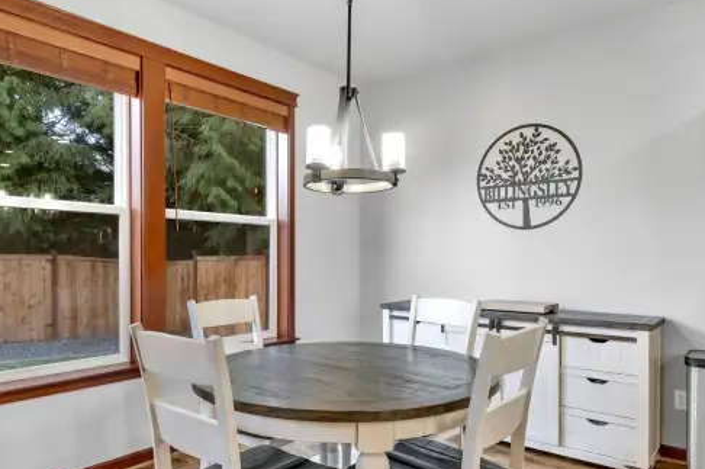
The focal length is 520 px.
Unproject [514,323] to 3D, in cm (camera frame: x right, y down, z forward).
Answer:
(96, 53, 307)

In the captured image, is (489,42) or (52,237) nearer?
(52,237)

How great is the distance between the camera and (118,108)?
2.98 metres

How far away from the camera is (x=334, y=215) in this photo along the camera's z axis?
4.19 metres

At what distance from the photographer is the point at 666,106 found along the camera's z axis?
3.07 metres

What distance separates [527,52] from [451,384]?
2.69 metres

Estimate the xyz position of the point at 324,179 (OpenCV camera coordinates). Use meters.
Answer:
(-0.11, -0.20, 1.97)

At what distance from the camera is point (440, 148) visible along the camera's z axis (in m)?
3.99

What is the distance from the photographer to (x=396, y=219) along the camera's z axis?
4216 millimetres

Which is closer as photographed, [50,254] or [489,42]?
[50,254]

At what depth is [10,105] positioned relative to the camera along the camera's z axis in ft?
8.39

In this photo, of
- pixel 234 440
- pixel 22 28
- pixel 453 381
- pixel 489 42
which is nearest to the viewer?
pixel 234 440

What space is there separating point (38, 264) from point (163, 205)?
707 millimetres

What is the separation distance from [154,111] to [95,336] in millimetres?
1301

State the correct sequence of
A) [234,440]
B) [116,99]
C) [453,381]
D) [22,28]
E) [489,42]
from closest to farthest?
[234,440], [453,381], [22,28], [116,99], [489,42]

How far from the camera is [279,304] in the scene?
375cm

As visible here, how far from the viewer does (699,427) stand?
2536 mm

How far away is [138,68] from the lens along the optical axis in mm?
2921

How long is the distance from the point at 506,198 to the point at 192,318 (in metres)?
2.28

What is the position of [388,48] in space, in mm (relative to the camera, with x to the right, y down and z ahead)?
(245, -1280, 3688)

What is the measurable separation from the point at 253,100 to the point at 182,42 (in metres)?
0.58

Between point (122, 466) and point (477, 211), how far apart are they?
9.08 feet

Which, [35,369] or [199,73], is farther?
[199,73]
